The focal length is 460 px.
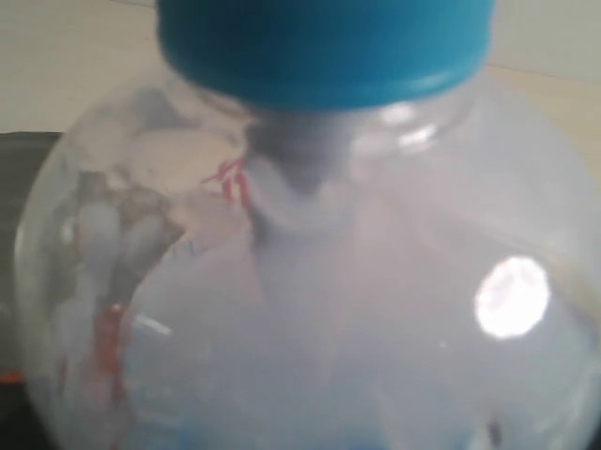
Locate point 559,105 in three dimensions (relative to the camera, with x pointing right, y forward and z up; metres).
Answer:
(0.250, 0.449, 0.098)

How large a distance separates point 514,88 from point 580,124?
2.87 inches

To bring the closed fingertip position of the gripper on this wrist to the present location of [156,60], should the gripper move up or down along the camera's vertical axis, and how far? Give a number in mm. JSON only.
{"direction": "up", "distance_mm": 180}

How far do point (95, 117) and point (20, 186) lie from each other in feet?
0.313

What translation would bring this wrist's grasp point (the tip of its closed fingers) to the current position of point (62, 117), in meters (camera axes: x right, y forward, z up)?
(-0.196, 0.263, 0.107)

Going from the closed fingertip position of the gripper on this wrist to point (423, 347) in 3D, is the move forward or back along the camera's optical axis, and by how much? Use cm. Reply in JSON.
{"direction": "back", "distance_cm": 3.0}

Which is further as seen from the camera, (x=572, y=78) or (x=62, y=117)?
(x=572, y=78)

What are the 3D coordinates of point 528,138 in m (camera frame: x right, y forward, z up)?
(0.200, 0.408, 0.060)

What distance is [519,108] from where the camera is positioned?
44.2 centimetres

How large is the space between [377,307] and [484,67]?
0.343m

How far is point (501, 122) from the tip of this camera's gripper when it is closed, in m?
0.373

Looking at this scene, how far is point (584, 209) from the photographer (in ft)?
1.142

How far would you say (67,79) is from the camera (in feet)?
1.402

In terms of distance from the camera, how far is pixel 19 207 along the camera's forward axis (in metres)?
0.304

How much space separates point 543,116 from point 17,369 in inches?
17.68

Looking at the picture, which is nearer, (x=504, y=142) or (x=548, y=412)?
(x=548, y=412)

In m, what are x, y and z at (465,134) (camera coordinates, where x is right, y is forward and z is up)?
(0.147, 0.412, 0.064)

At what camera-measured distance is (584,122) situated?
16.91 inches

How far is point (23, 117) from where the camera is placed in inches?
14.95

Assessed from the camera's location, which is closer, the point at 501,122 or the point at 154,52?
the point at 501,122

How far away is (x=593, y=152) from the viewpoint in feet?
1.296

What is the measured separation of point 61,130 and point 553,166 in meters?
0.397

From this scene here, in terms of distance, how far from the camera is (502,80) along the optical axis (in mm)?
480

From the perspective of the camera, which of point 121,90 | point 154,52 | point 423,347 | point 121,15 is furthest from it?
point 121,15

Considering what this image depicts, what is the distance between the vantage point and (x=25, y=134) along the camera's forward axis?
337mm

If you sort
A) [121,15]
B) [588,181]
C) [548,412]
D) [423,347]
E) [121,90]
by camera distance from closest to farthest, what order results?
1. [423,347]
2. [548,412]
3. [588,181]
4. [121,90]
5. [121,15]

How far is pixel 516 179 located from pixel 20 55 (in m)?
0.466
